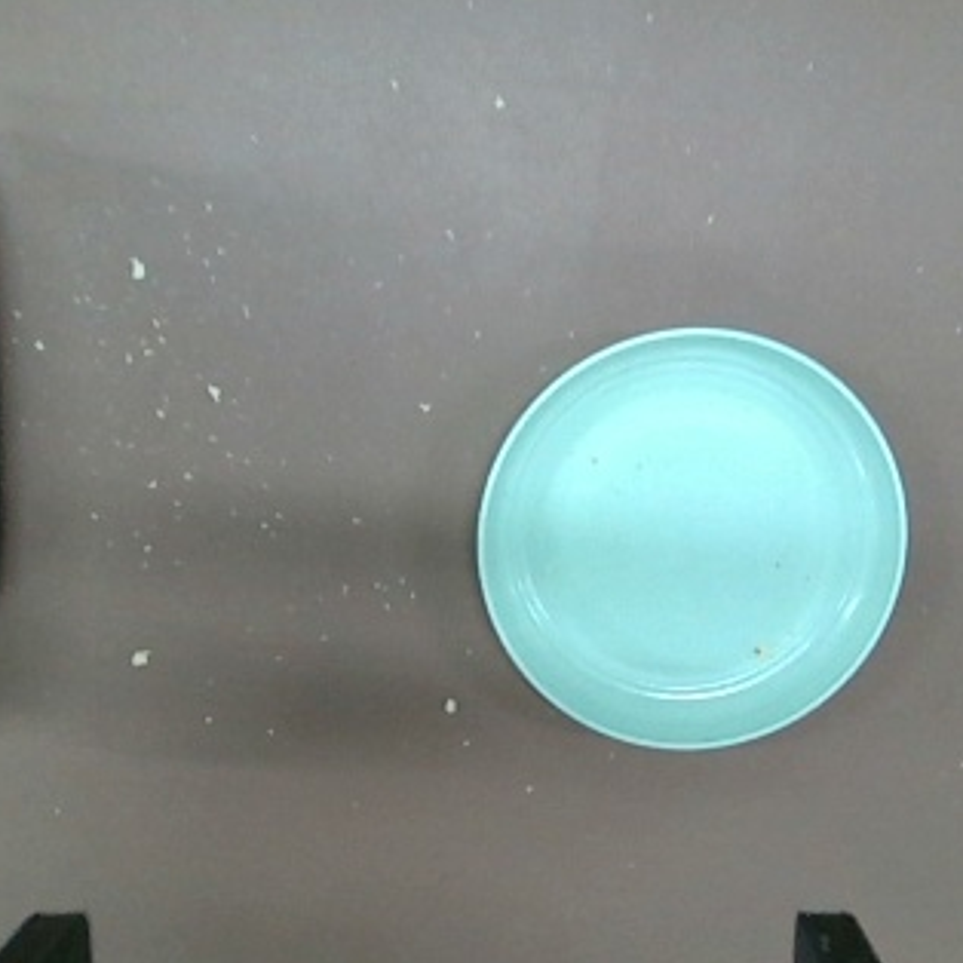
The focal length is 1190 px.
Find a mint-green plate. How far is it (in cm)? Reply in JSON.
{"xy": [691, 519], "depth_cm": 56.3}
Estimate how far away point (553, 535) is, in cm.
56.2
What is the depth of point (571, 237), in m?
0.545
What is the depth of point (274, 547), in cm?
56.6
